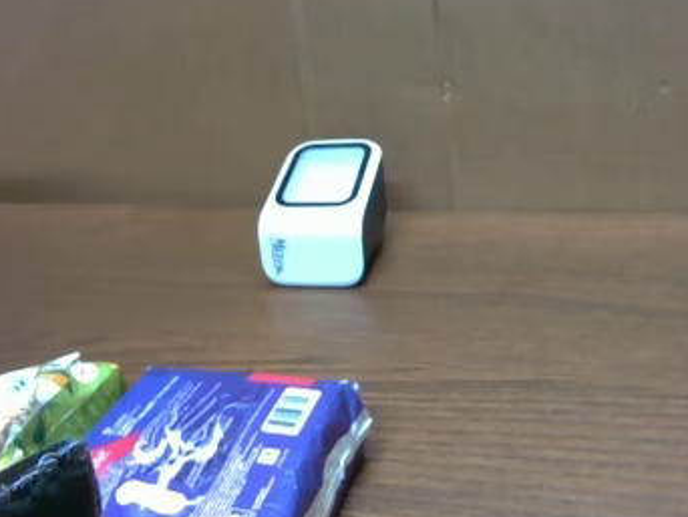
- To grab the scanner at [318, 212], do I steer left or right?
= left
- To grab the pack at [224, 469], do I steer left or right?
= left
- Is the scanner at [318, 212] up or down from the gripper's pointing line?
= down
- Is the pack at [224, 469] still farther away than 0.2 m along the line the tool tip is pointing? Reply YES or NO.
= NO
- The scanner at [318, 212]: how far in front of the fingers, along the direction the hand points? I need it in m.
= 0.414
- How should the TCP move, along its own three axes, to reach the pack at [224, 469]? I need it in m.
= left: 0.081; down: 0.140; forward: 0.144
